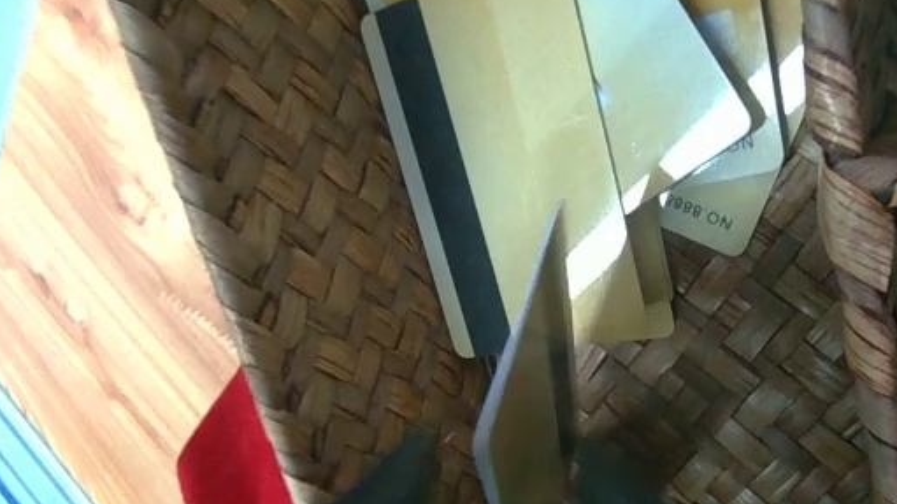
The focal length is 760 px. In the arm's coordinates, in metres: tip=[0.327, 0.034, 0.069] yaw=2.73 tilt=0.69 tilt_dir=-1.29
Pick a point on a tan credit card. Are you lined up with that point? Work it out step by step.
Tan credit card: pixel (476, 53)
Spot straight below the gripper: (602, 367)
Gap right in the picture: about -0.028 m
Gap up in the picture: about 0.075 m
Picture right, in the arm's axes = (cos(yaw), sin(yaw)) = (cos(2.73), sin(2.73)) = (-0.916, 0.400)
Picture up, in the arm's axes = (-sin(yaw), cos(yaw)) = (-0.400, -0.916)
Move = gap right * picture right + gap up * picture up = -0.028 * (-0.916, 0.400) + 0.075 * (-0.400, -0.916) = (-0.004, -0.080) m
New position = tip + move = (0.327, 0.034) + (-0.004, -0.080) = (0.323, -0.046) m
Length of the move = sqrt((-0.004)^2 + (-0.080)^2) = 0.080 m
Lined up (within 0.02 m)? 0.080 >= 0.02, so no
